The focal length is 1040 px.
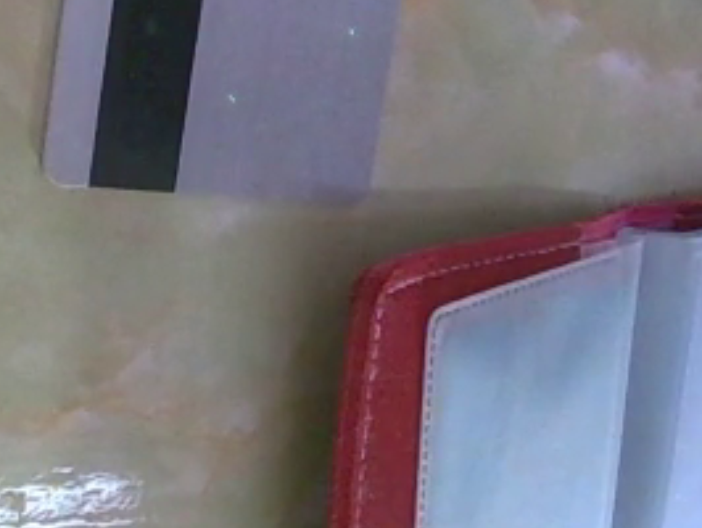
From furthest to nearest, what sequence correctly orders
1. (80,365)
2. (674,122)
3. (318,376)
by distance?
(674,122), (318,376), (80,365)

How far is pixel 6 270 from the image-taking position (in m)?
0.117

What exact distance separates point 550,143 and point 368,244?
4.5cm

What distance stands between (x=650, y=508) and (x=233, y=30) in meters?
0.129

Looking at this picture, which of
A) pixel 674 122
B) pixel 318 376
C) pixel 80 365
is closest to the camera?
pixel 80 365

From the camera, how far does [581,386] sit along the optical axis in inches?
7.23

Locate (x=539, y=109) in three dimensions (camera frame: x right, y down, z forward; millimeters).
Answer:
(31, -26, 181)

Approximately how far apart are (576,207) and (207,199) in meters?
0.084

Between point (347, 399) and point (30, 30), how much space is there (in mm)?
65

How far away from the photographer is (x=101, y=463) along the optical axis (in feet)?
0.440

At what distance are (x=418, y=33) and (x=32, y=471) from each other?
0.274 ft

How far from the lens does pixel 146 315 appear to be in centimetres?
13.3

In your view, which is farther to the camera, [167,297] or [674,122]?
[674,122]

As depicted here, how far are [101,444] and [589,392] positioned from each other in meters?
0.089

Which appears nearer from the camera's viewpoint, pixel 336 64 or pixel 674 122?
pixel 336 64

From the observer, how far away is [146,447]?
139 mm

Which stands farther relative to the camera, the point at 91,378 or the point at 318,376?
the point at 318,376

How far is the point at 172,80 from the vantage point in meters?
0.127

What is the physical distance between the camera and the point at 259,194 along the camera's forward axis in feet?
0.464

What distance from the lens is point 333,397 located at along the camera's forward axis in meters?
0.162

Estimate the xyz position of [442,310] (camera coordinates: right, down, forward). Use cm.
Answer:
(1.2, 0.6, 15.1)

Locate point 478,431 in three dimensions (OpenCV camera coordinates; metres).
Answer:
(0.019, 0.025, 0.163)

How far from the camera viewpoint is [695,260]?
0.649ft
